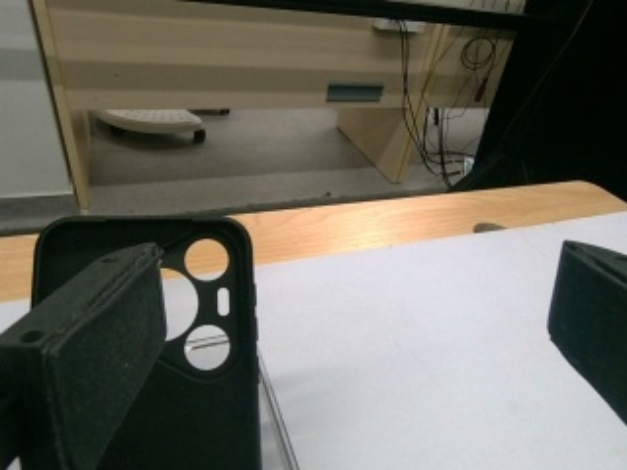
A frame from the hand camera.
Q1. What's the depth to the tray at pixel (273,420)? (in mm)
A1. Approximately 229 mm.

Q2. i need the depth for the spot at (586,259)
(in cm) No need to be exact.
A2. Somewhere near 8 cm.

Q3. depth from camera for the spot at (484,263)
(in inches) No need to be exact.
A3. Looks like 15 in.

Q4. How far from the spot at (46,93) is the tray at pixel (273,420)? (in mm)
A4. About 1182 mm apart.

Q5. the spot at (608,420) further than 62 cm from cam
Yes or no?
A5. No.

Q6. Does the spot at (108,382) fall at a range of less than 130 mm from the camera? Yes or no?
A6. Yes.

